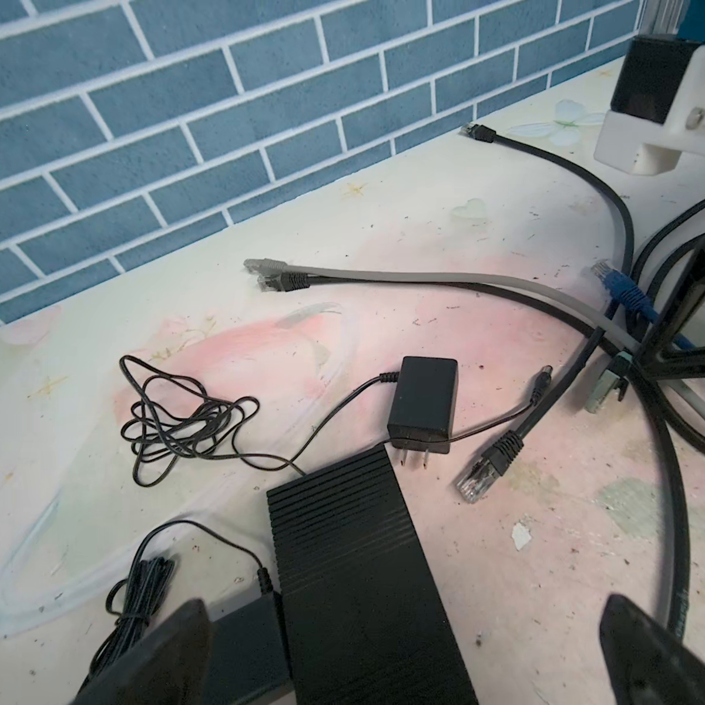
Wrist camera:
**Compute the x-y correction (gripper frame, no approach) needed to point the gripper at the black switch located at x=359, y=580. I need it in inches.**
Go 0.7 inches left and 2.5 inches down.

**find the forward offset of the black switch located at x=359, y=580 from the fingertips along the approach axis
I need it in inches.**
Close to 2.4 inches.

